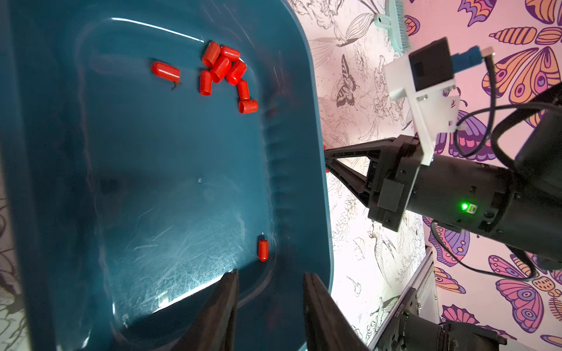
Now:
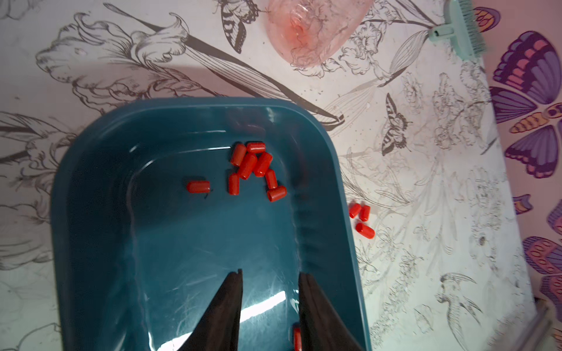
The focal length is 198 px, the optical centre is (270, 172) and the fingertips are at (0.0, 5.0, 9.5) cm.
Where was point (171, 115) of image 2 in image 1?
out of view
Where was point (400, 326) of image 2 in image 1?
[342, 252]
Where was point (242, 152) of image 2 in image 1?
[216, 52]
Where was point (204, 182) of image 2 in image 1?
[172, 68]
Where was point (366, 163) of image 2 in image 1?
[324, 108]
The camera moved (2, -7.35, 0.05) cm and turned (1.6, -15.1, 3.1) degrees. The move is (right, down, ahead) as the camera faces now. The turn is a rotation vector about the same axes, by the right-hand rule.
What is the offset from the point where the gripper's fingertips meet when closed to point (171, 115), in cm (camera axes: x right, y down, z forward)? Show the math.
Match in image 1: out of view, so can't triangulate
Depth ~ 11.2 cm
Right of the camera ~ -5.6 cm
Down from the camera ~ -3.0 cm
From the fingertips = (right, down, depth) - fingertips = (-5.6, -3.0, 11.2) - (0.0, 5.0, 9.5) = (-5.6, -8.0, 1.7) cm
If I closed now, would that point be between the fingertips? no
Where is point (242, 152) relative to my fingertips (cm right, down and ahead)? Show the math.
Match in image 1: (216, 52)
Lens distortion: small
Without the rotation = (216, 52) rotated by (-1.6, 15.1, -3.1) degrees = (264, 65)
Parallax in y = 65 - 152 = -87 px
Pixels from centre = 65 - 172 = -107 px
Depth = (focal length * move down - pixels from centre * move ahead) / parallax = (198 * (-7.35) - (-107) * 0.05) / (-87) = (-1455.3 - (-5.35)) / (-87) = -1449.95 / (-87) = 16.7 cm
Right of the camera = (x - centre x) * depth / focal length = (242 - 270) * 16.7 / 198 = -2.4 cm
Down from the camera = (y - centre y) * depth / focal length = (152 - 172) * 16.7 / 198 = -1.7 cm
From the fingertips = (right, down, depth) - fingertips = (-2.4, -1.7, 16.7) - (0.0, 5.0, 9.5) = (-2.4, -6.7, 7.2) cm
If I closed now, would that point be between the fingertips? no
